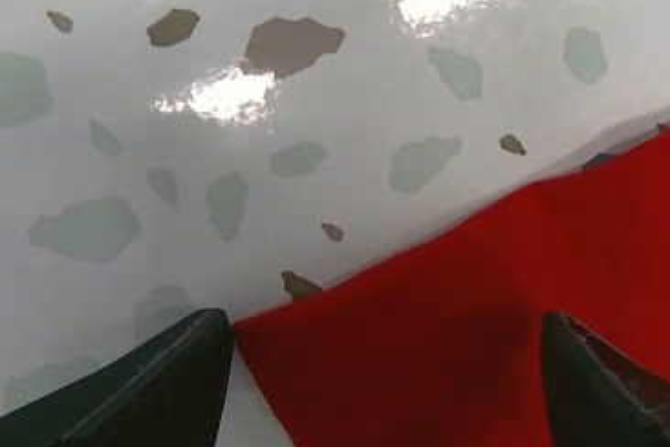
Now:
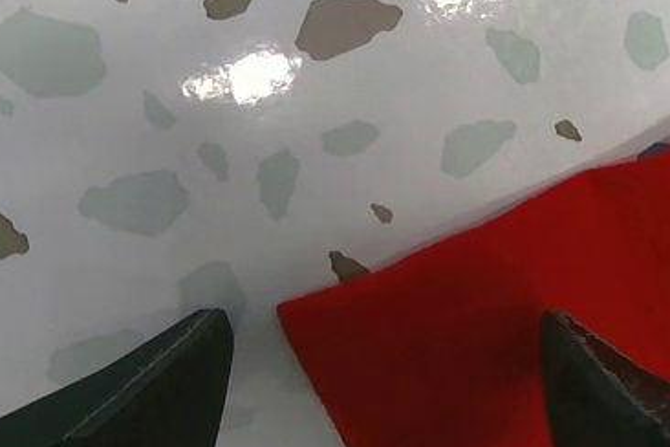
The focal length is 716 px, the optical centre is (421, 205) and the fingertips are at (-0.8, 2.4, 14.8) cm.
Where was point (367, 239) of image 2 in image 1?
[318, 258]
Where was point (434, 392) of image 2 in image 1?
[394, 407]
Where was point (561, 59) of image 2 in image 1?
[502, 75]
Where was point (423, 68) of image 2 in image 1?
[368, 88]
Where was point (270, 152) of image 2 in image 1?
[218, 176]
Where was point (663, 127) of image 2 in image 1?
[605, 138]
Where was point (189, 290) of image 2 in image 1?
[143, 314]
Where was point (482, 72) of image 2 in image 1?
[426, 90]
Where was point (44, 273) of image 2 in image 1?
out of view
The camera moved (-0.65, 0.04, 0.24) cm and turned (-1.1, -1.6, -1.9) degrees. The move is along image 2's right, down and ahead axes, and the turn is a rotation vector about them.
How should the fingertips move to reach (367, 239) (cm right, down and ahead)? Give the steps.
Match in image 1: (318, 258)
Lens distortion: small
Corrected for the turn = (318, 258) rotated by (1.1, 1.6, 1.9) degrees = (337, 241)
Shift in x = 337 − 367 = -30 px
Pixels from centre = 337 − 421 = -84 px
Depth = (focal length × move right − pixels from centre × move ahead) / shift = (716 × (-0.65) − (-84) × 0.24) / (-30) = (-465.4 − (-20.16)) / (-30) = -445.24 / (-30) = 14.8 cm
Right of the camera = (x − centre x) × depth / focal length = (367 − 421) × 14.8 / 716 = -1.1 cm
Down from the camera = (y − centre y) × depth / focal length = (239 − 205) × 14.8 / 716 = 0.7 cm
From the fingertips = (right, down, depth) − fingertips = (-1.1, 0.7, 14.8) − (-0.8, 2.4, 14.8) = (-0.3, -1.7, 0.0) cm
Between the fingers? maybe
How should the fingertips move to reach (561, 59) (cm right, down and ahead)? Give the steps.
Match in image 1: (502, 75)
Lens distortion: small
Corrected for the turn = (502, 75) rotated by (1.1, 1.6, 1.9) degrees = (527, 63)
Shift in x = 527 − 561 = -34 px
Pixels from centre = 527 − 421 = 106 px
Depth = (focal length × move right − pixels from centre × move ahead) / shift = (716 × (-0.65) − 106 × 0.24) / (-34) = (-465.4 − 25.44) / (-34) = -490.84 / (-34) = 14.4 cm
Right of the camera = (x − centre x) × depth / focal length = (561 − 421) × 14.4 / 716 = 2.8 cm
Down from the camera = (y − centre y) × depth / focal length = (59 − 205) × 14.4 / 716 = -2.9 cm
From the fingertips = (right, down, depth) − fingertips = (2.8, -2.9, 14.4) − (-0.8, 2.4, 14.8) = (3.6, -5.3, -0.4) cm
Between the fingers? no
